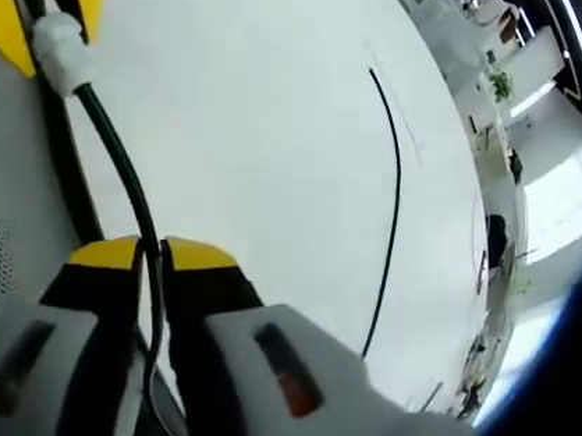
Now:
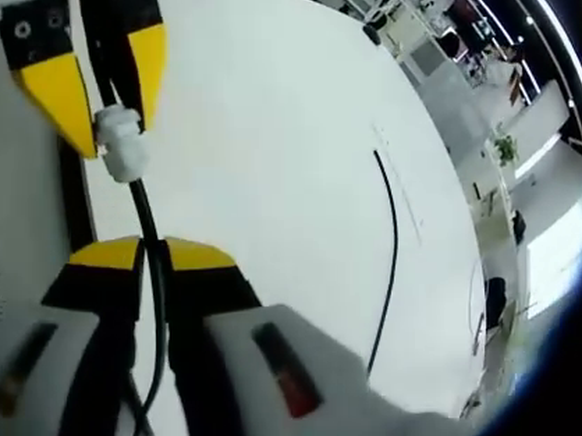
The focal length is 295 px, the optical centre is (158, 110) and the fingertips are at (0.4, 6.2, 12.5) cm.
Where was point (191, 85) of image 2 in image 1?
[166, 5]
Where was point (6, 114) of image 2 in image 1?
out of view
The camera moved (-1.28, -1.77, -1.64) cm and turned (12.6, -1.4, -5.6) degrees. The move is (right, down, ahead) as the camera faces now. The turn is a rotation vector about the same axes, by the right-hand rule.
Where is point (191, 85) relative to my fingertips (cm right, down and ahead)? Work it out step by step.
Match in image 1: (166, 5)
Lens distortion: too large to triangulate
Depth: about 37.5 cm
Right of the camera = (x - centre x) * depth / focal length = (191 - 158) * 37.5 / 295 = 4.2 cm
Down from the camera = (y - centre y) * depth / focal length = (85 - 110) * 37.5 / 295 = -3.2 cm
From the fingertips = (right, down, depth) - fingertips = (4.2, -3.2, 37.5) - (0.4, 6.2, 12.5) = (3.8, -9.4, 25.0) cm
Between the fingers? no
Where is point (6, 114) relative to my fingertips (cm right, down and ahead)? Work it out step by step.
Match in image 1: out of view, so can't triangulate
Depth: about 26.5 cm
Right of the camera: about -15.1 cm
Down from the camera: about 0.5 cm
From the fingertips = (right, down, depth) - fingertips = (-15.1, 0.5, 26.5) - (0.4, 6.2, 12.5) = (-15.5, -5.7, 14.0) cm
Between the fingers? no
